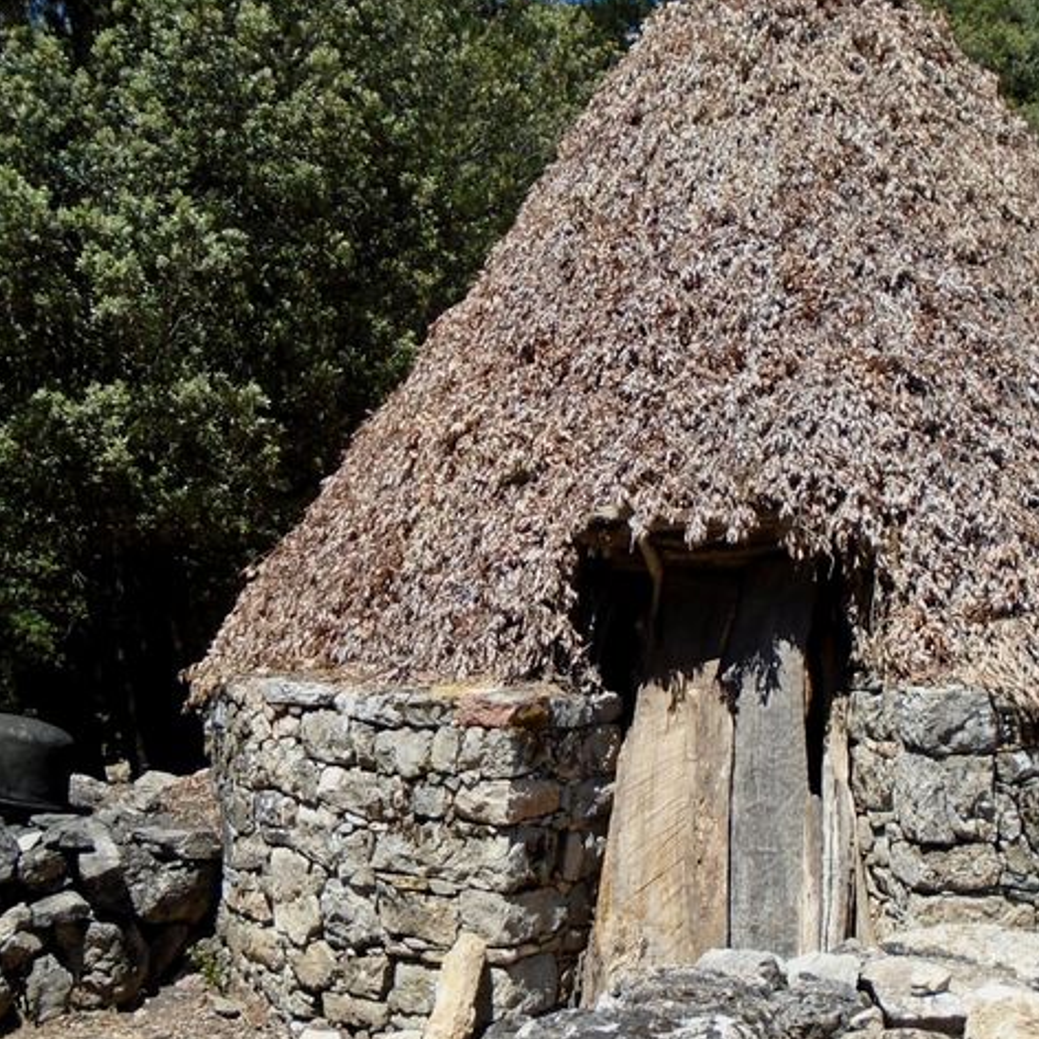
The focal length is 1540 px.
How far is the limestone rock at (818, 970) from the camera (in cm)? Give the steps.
Edge pixels: (784, 966), (861, 970)
True size ≈ 24.0 cm
Size in pixels = sqrt((861 - 784)^2 + (970 - 966)^2) = 77 px
Depth = focal length * true size / size in pixels = 1540 * 24.0 / 77 = 480.0 cm
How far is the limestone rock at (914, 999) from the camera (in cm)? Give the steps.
Edge pixels: (863, 985), (965, 998)
True size ≈ 28.7 cm
Size in pixels = sqrt((965 - 863)^2 + (998 - 985)^2) = 103 px
Depth = focal length * true size / size in pixels = 1540 * 28.7 / 103 = 429.1 cm
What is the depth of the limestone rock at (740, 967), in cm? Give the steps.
Edge pixels: (700, 957), (785, 981)
True size ≈ 27.6 cm
Size in pixels = sqrt((785 - 700)^2 + (981 - 957)^2) = 88 px
Depth = focal length * true size / size in pixels = 1540 * 27.6 / 88 = 483.0 cm
